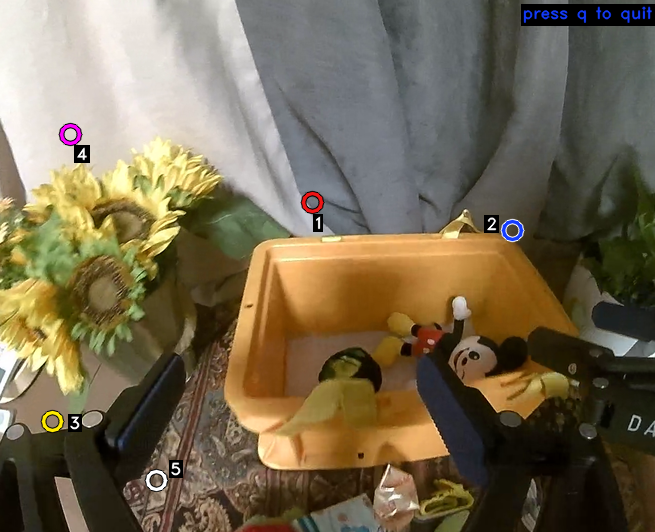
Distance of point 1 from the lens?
around 426 millimeters

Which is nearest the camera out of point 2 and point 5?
point 5

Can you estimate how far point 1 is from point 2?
around 267 millimeters

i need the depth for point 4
around 246 millimeters

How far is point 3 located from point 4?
around 380 millimeters

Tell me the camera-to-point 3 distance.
around 257 millimeters

